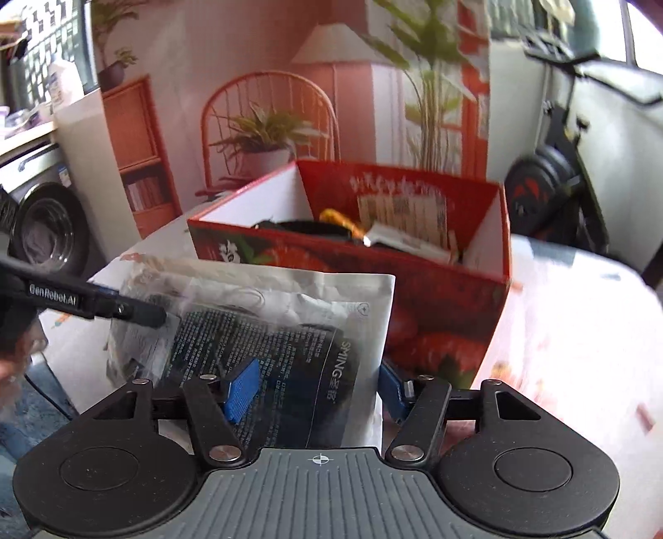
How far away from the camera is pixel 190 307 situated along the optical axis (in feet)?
0.61

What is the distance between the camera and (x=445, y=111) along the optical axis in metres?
0.77

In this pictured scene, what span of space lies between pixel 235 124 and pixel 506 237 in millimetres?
840

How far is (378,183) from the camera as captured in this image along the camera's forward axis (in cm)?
41.0

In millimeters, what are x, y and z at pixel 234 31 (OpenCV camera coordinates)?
(-231, -730, 623)

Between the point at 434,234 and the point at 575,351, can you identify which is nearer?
the point at 575,351

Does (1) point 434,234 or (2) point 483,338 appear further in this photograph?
(1) point 434,234

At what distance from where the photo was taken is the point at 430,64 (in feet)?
2.24

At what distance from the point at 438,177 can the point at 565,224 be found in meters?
0.80

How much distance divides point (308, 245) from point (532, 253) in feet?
1.36

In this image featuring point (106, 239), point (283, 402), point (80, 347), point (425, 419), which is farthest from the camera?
point (106, 239)

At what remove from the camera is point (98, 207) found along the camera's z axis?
122.6cm

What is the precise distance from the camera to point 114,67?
62.7cm

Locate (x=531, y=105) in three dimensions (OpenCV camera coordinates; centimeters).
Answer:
(97.4, -83.2, 95.7)

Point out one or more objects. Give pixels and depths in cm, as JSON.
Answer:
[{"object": "box", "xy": [414, 282], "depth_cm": 21.0}]

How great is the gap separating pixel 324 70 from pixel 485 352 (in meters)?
0.84

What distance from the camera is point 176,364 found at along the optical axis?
0.571ft

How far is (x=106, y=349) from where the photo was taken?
0.34 m
